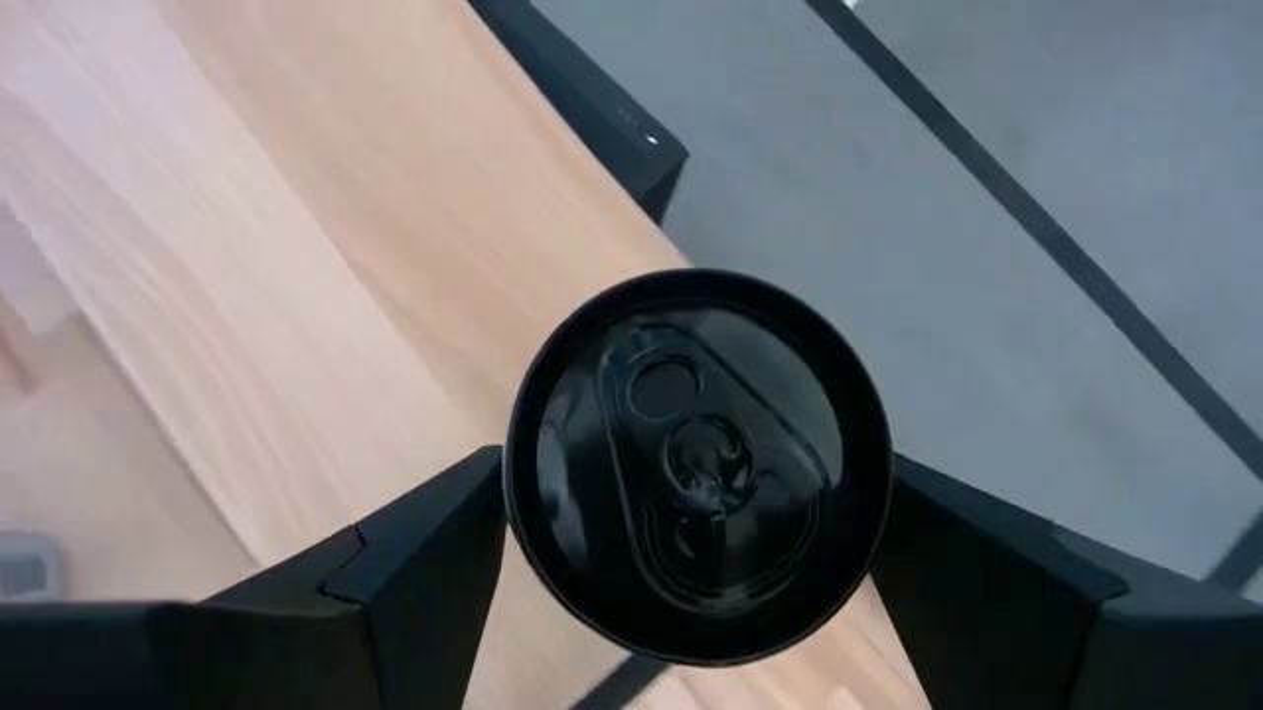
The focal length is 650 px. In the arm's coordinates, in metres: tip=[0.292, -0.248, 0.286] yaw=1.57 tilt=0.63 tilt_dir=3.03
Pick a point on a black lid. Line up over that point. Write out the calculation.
Black lid: pixel (689, 464)
Going straight down, the gripper lands at: (687, 468)
Error right in the picture ≈ -0.003 m
Error up in the picture ≈ -0.001 m
Picture right, in the arm's axes = (cos(yaw), sin(yaw)) = (cos(1.57), sin(1.57)) = (0.001, 1.000)
Picture up, in the arm's axes = (-sin(yaw), cos(yaw)) = (-1.000, 0.001)
Move = error right · picture right + error up · picture up = -0.003 · (0.001, 1.000) + (-0.001) · (-1.000, 0.001) = (0.001, -0.003) m
Goal = tip + move = (0.292, -0.248) + (0.001, -0.003) = (0.293, -0.251) m
Length of the move = √(0.001² + (-0.003)²) = 0.003 m
Lined up to begin with (within 0.02 m)? 0.003 < 0.02, so yes
